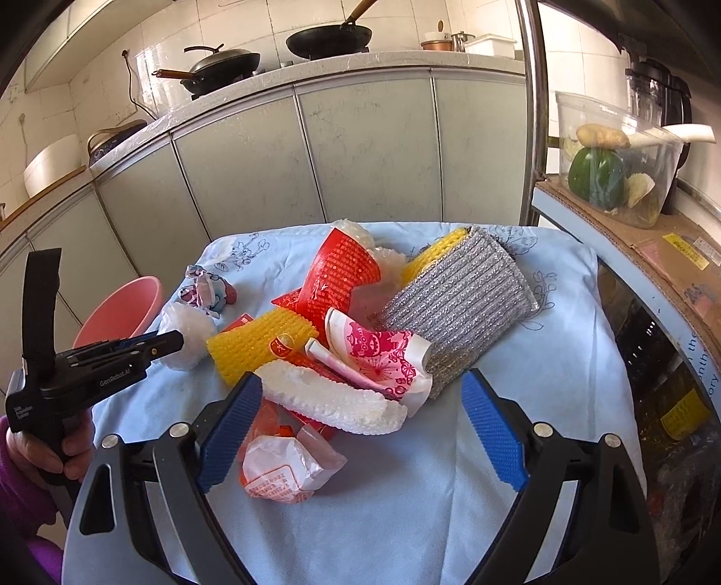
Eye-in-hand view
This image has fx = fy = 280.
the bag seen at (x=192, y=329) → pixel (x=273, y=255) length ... 16.5cm
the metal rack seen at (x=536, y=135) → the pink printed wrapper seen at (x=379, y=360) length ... 42.0cm
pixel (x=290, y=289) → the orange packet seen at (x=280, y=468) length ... 20.3cm
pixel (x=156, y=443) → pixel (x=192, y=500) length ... 2.7cm
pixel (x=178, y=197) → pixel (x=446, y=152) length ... 86.5cm
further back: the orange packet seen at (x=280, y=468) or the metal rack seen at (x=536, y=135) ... the metal rack
